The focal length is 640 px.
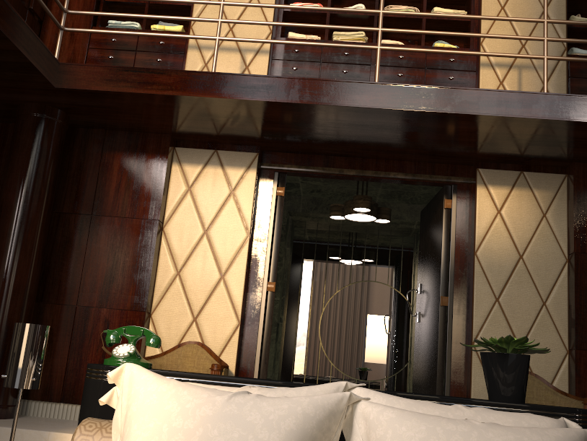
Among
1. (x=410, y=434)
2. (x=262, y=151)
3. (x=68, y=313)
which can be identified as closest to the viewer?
(x=410, y=434)

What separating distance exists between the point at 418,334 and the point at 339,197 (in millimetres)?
1605

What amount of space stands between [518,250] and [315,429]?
328 cm

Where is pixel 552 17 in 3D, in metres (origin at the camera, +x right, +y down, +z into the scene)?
(1.85, -1.45, 4.56)

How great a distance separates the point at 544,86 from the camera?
12.1ft

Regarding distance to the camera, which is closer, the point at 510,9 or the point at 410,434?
the point at 410,434

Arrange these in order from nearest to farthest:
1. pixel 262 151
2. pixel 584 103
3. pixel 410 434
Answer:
pixel 410 434, pixel 584 103, pixel 262 151

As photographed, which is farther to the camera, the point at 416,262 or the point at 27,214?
the point at 416,262

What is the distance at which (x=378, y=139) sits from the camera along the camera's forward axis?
4.15 metres

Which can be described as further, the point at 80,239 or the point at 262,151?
the point at 262,151

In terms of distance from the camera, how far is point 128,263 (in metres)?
4.20

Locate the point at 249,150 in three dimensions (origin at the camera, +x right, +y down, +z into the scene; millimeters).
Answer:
(-306, -490, 4483)

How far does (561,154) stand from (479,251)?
81 cm

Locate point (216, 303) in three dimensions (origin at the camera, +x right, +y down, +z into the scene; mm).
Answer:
(-504, 545, 4201)

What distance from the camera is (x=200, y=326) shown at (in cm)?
417

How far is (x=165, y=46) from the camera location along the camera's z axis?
4731 mm

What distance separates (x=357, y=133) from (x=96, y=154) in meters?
1.78

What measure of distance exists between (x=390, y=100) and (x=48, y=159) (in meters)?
2.17

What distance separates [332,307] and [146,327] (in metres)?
2.33

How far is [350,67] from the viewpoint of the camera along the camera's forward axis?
462 centimetres

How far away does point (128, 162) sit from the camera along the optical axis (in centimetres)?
437

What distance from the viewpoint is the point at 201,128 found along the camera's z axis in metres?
4.25

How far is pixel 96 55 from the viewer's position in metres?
4.74
